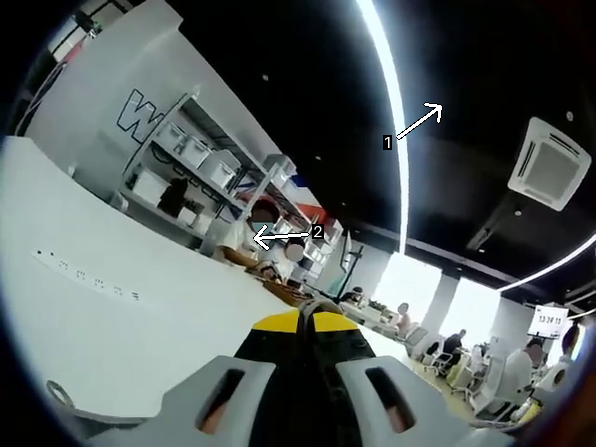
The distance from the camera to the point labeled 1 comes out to 1.4 meters.
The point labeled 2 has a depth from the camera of 1.7 meters.
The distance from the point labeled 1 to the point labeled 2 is 2.3 meters.
